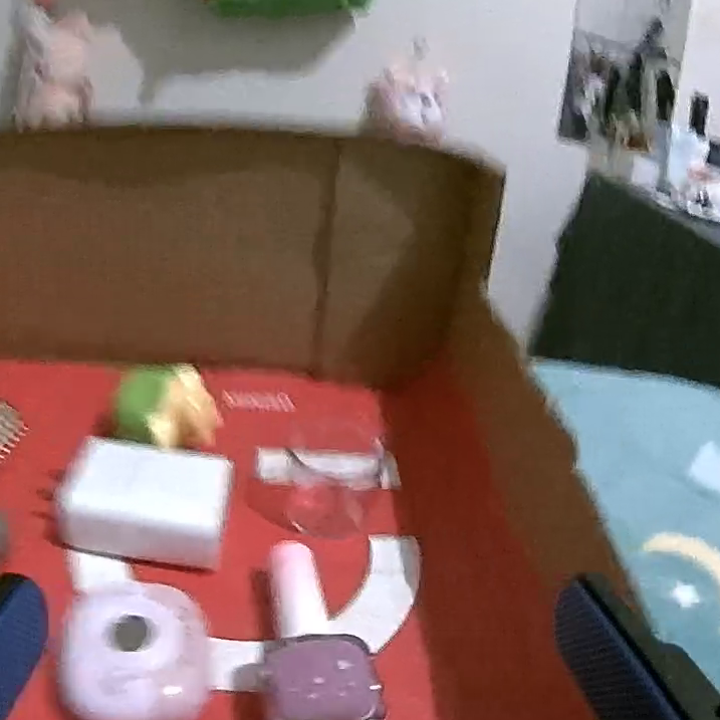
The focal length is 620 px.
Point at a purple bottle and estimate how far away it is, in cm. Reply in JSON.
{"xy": [313, 685], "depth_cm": 16.5}
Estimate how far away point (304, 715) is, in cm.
15.8
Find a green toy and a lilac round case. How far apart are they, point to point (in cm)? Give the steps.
Green toy: at (163, 404), depth ≈ 26.3 cm
Lilac round case: at (128, 660), depth ≈ 15.9 cm
Offset across the image ≈ 7.3 cm
Depth offset = 26.3 - 15.9 = 10.4 cm
Distance = sqrt(offset across the image^2 + depth offset^2) = sqrt(7.3^2 + 10.4^2) = 12.7 cm
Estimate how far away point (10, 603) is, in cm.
9.3
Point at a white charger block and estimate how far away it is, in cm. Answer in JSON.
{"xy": [143, 504], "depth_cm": 21.4}
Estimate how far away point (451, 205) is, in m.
0.290
